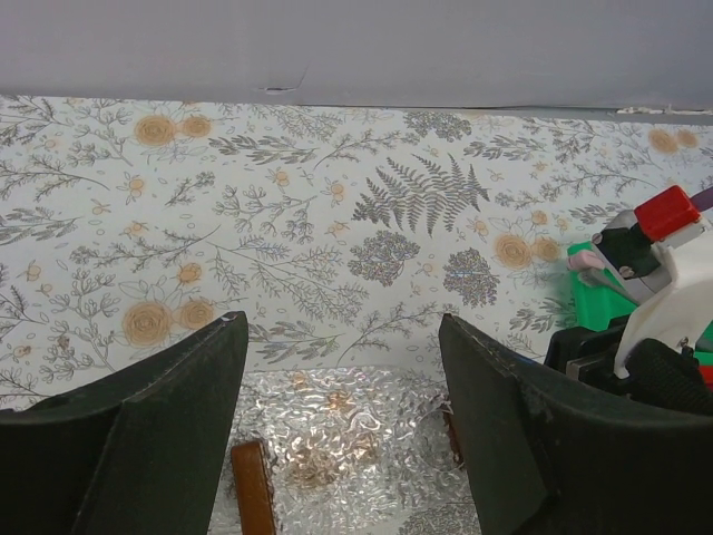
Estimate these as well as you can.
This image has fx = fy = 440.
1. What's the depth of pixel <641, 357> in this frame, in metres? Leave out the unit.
0.191
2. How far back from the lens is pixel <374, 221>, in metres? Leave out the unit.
0.442
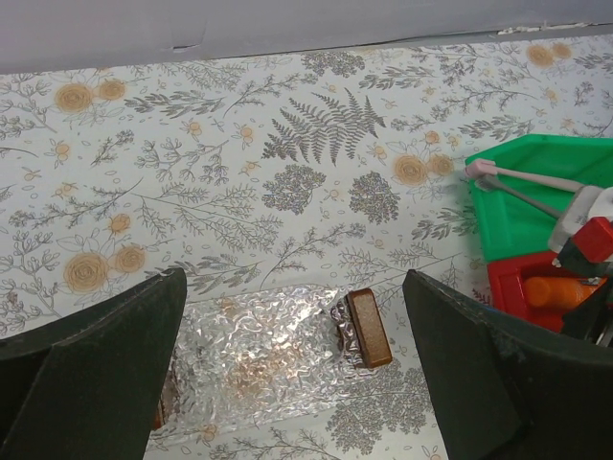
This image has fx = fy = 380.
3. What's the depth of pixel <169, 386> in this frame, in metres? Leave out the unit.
0.330
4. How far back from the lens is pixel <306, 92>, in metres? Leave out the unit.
0.455
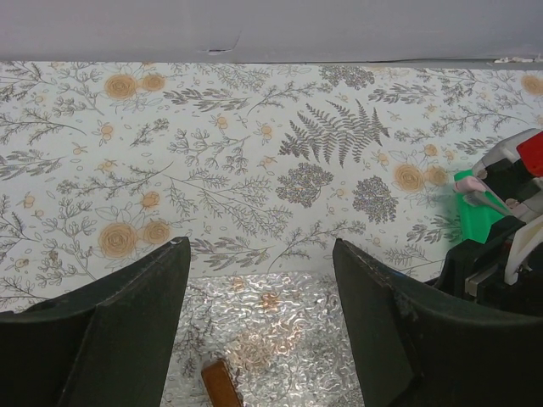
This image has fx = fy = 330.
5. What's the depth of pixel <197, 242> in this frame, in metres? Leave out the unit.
0.367
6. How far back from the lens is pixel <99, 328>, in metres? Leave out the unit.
0.071
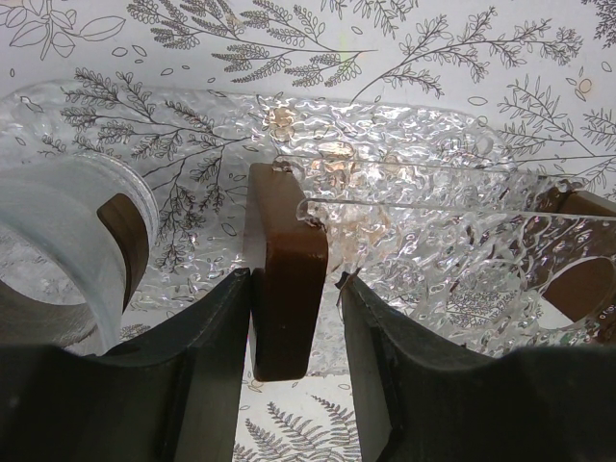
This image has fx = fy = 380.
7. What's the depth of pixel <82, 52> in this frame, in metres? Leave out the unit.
0.167
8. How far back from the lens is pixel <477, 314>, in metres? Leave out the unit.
0.162
